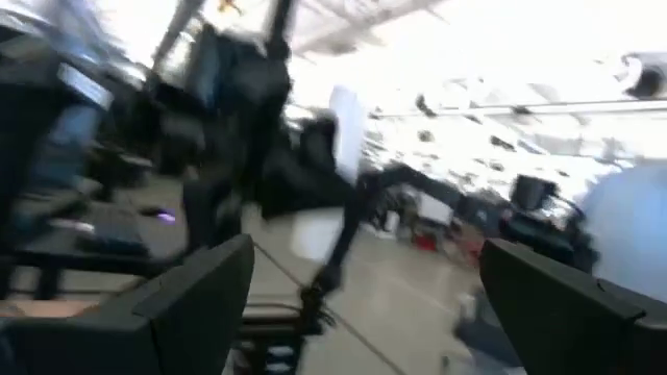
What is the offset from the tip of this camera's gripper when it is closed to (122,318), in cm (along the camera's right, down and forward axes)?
(-4.6, 0.2, -5.3)

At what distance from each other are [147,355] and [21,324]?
0.079 feet

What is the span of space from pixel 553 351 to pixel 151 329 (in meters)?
0.08

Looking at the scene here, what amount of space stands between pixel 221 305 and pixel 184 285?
0.02 meters

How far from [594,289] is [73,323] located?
91mm

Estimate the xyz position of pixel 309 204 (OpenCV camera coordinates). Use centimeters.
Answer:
(-2.5, 1.2, 31.0)

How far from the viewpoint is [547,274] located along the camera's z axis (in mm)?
77

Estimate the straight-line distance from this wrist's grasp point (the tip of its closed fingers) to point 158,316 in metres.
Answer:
0.07

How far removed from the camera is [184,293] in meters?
0.07

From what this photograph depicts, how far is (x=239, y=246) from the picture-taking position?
9.5cm

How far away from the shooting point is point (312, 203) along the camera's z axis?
0.31 m

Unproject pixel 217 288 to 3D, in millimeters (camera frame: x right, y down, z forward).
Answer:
(-29, 23, 81)

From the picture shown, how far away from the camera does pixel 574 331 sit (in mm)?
69

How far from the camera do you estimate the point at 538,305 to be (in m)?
0.08

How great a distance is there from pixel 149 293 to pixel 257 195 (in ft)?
0.78

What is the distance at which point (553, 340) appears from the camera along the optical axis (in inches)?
2.96

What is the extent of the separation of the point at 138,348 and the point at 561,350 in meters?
0.08

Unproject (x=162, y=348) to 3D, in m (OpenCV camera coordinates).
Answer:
(-0.031, 0.028, 0.060)

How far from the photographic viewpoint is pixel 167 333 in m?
0.06

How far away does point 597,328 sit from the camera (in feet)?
0.21
